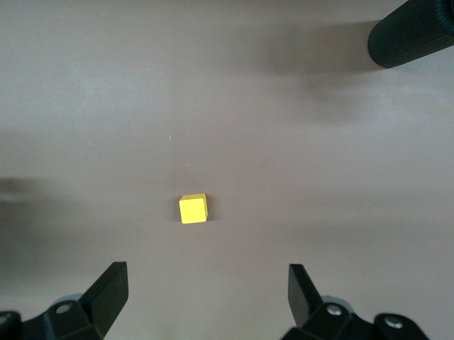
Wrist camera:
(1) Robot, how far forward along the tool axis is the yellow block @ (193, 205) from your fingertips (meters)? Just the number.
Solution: 0.378
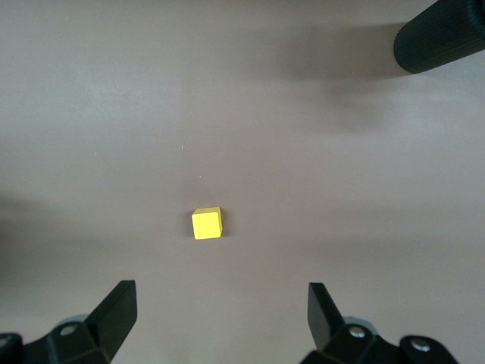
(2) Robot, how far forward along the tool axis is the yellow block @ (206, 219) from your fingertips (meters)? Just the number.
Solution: 0.378
